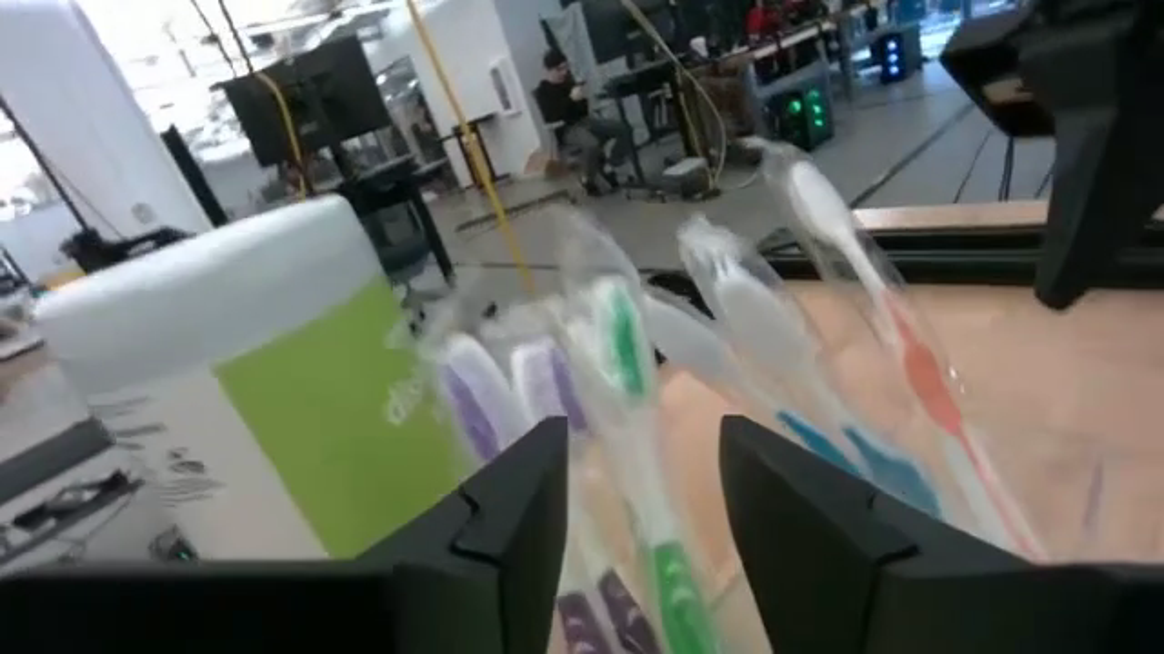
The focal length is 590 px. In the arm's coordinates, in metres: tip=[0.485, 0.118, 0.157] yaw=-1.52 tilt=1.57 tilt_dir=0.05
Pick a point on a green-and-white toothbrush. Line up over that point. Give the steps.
Green-and-white toothbrush: pixel (628, 389)
Spot straight below the gripper: below the picture
Offset right in the picture ≈ -0.002 m
Offset up in the picture ≈ 0.029 m
Picture right, in the arm's axes = (cos(yaw), sin(yaw)) = (cos(-1.52), sin(-1.52)) = (0.051, -0.999)
Picture up, in the arm's axes = (-sin(yaw), cos(yaw)) = (0.999, 0.051)
Move = offset right × picture right + offset up × picture up = -0.002 × (0.051, -0.999) + 0.029 × (0.999, 0.051) = (0.029, 0.003) m
Goal = tip + move = (0.485, 0.118) + (0.029, 0.003) = (0.514, 0.121) m
Distance to move = √(0.029² + 0.003²) = 0.029 m
Lined up already (within 0.02 m)? 0.029 ≥ 0.02, so no
